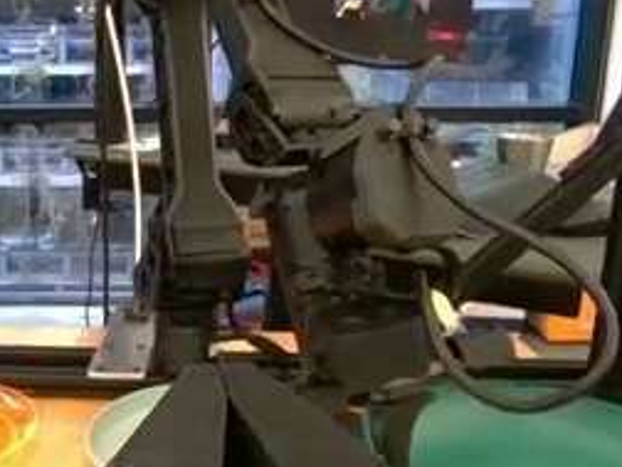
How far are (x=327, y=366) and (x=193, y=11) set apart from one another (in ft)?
1.10

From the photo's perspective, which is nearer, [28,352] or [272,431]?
[272,431]

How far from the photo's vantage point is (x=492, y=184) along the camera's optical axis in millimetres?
1252

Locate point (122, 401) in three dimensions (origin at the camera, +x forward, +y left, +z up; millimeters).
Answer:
(632, 153, -137)

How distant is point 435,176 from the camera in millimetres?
448

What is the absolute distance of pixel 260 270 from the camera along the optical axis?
0.69 metres

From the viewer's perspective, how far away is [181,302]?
0.67 meters

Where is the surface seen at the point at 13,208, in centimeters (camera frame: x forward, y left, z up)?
(333.0, 129.7, 11.1)

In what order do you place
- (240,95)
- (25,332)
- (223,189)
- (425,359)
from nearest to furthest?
(425,359) → (240,95) → (223,189) → (25,332)

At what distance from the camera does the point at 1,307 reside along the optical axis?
10.726ft

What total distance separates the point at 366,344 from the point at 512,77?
3.38m

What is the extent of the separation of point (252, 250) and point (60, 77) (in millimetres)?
2869

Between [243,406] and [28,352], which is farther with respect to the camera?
[28,352]

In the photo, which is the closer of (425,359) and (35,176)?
(425,359)

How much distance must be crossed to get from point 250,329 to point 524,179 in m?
0.69

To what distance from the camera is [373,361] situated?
1.514ft

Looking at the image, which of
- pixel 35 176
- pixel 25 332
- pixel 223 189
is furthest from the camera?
pixel 35 176

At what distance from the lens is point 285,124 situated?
0.50m

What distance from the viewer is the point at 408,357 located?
456 mm

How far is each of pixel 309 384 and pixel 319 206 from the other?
0.11 metres

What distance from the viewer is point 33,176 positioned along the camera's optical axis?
10.902ft

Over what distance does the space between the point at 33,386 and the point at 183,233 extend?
0.639 feet

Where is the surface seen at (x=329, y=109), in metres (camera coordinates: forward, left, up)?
(0.522, -0.009, 0.078)
